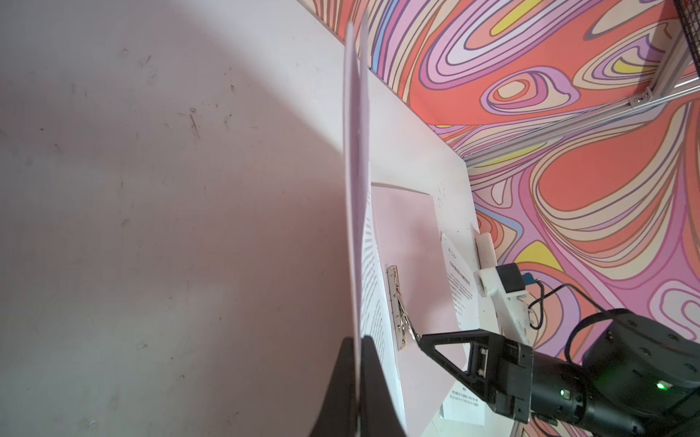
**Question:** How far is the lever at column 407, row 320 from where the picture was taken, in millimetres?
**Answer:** 337

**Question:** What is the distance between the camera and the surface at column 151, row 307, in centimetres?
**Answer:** 14.1

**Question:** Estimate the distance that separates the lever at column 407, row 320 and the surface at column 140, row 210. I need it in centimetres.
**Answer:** 31.2

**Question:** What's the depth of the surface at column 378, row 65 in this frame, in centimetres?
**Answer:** 46.5

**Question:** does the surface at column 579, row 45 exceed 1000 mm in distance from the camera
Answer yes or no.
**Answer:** no

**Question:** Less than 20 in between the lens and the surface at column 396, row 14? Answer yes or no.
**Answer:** yes

